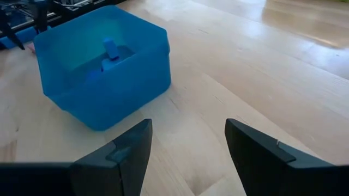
Prompt: Distance, please: fingertips to the teal tray at column 104, row 65.
A. 20.7 cm B. 37.0 cm
Response: A.

